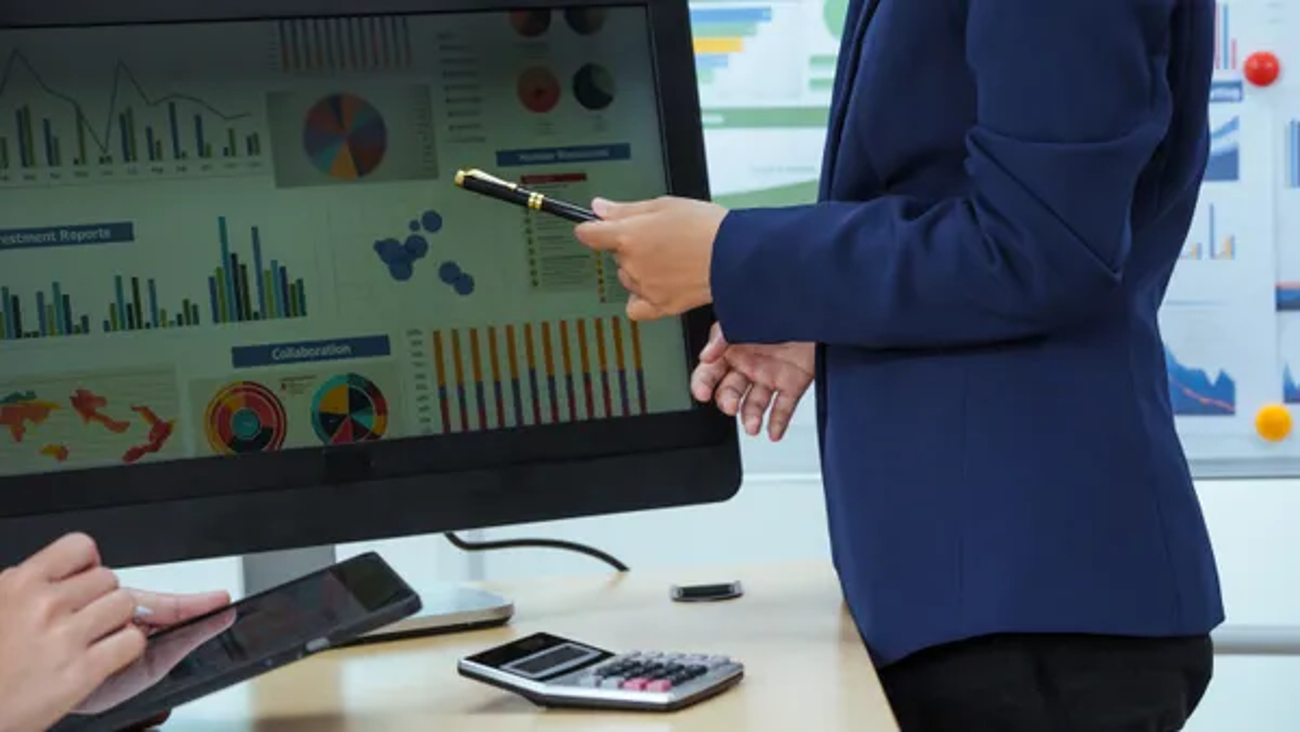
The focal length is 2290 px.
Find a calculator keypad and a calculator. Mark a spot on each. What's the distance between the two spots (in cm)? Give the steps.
Calculator keypad: pixel (651, 672), depth ≈ 129.9 cm
Calculator: pixel (601, 674), depth ≈ 129.7 cm
Offset across the image ≈ 2.8 cm
Depth offset = 129.9 - 129.7 = 0.2 cm
Distance = √(offset across the image² + depth offset²) = √(2.8² + 0.2²) = 2.8 cm
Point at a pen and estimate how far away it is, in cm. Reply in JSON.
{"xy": [521, 195], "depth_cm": 143.8}
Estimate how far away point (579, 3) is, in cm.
153.3
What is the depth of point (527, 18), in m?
1.53
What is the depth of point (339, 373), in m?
1.49
